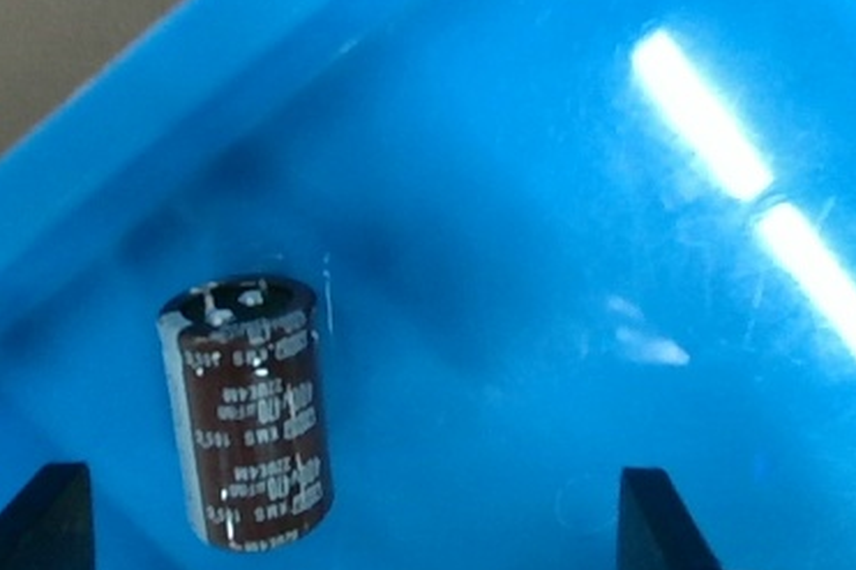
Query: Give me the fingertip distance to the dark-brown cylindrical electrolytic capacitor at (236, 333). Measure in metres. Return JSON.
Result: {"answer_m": 0.041}
